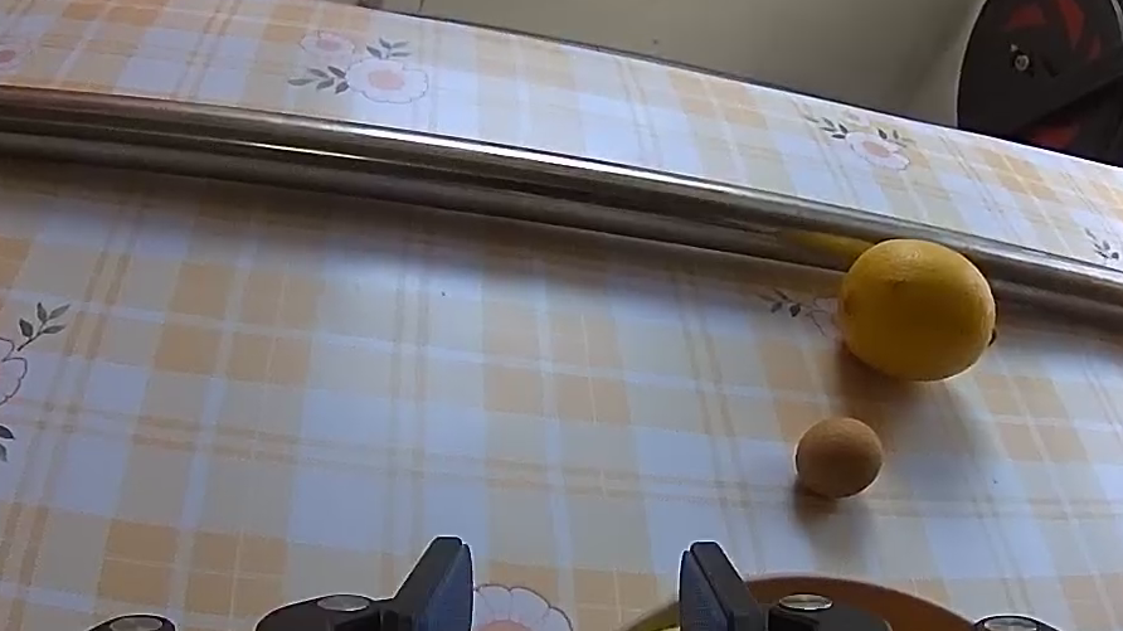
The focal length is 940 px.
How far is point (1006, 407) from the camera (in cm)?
36.7
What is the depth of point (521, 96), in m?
0.43
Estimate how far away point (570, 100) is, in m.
0.44
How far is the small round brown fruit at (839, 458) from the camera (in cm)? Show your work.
True size ≈ 2.7 cm
Opposite edges: (839, 417), (839, 498)
Apparent size = 498 - 417 = 81 px
Distance from the camera = focal length * true size / apparent size = 940 * 2.7 / 81 = 31.3 cm
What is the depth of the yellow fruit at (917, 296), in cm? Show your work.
True size ≈ 5.2 cm
Opposite edges: (917, 241), (917, 379)
Apparent size = 379 - 241 = 138 px
Distance from the camera = focal length * true size / apparent size = 940 * 5.2 / 138 = 35.4 cm
